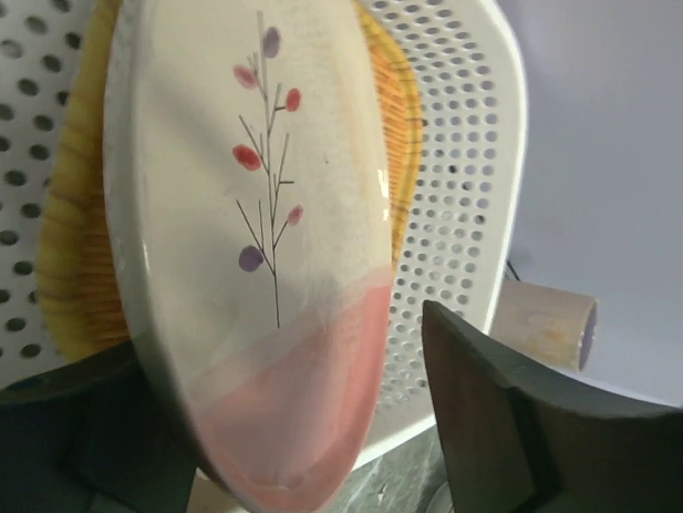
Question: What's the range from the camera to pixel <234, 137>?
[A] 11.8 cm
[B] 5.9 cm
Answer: A

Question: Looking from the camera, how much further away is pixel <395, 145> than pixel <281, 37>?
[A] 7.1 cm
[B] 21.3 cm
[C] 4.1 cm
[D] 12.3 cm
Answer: D

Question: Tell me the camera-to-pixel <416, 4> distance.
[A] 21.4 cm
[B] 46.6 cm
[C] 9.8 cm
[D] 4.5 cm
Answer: A

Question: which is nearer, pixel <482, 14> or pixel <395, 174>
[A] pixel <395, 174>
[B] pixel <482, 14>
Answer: B

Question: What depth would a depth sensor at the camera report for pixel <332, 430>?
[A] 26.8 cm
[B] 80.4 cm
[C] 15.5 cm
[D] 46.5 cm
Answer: C

